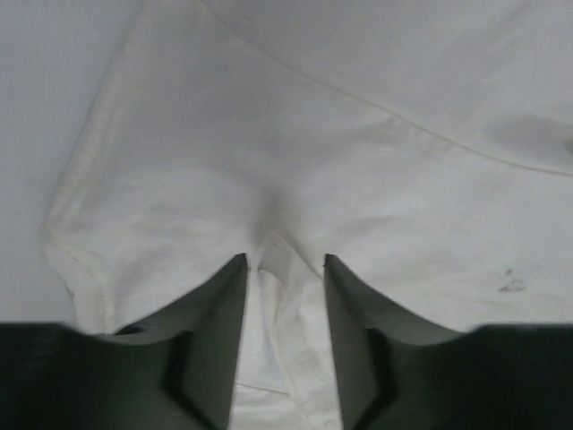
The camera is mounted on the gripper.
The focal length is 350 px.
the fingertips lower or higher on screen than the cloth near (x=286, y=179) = Lower.
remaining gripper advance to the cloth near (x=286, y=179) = 2 inches.
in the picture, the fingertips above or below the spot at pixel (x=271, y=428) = Above.
